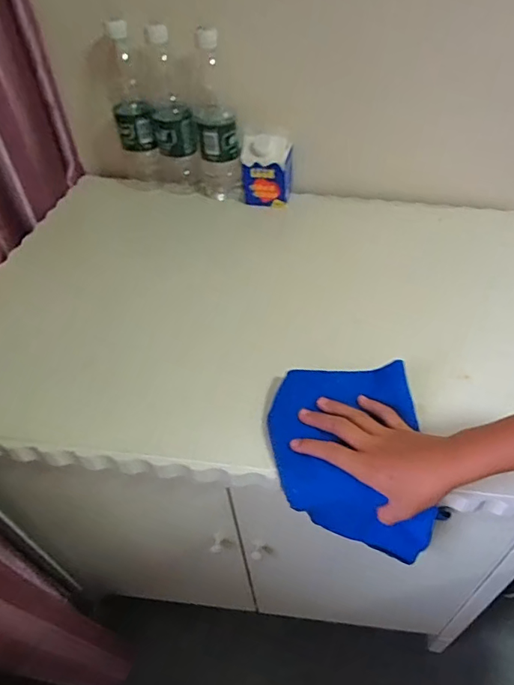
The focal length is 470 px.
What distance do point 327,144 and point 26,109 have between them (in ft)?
1.514

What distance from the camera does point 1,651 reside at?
539mm

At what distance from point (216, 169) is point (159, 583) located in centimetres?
75.7

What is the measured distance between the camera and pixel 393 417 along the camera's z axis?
1.553 ft

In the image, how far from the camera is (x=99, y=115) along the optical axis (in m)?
0.896

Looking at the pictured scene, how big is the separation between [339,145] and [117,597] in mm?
939

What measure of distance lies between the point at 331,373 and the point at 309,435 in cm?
8.1

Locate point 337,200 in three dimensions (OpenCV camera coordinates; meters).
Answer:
(0.152, -0.233, 0.861)

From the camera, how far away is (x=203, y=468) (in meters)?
0.473

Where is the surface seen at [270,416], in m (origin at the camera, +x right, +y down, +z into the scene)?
(0.019, 0.085, 0.501)

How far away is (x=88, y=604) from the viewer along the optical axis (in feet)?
2.899

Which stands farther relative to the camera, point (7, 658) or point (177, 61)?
point (177, 61)

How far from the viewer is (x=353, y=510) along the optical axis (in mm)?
463

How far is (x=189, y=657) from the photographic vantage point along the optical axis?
30.69 inches

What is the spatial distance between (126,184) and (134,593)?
75.8cm

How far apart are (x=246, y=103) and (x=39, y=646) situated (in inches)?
33.71

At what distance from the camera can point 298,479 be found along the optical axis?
18.09 inches

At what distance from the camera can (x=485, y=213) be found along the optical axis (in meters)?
0.814

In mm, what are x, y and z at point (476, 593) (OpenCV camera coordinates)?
(328, 374, 601)
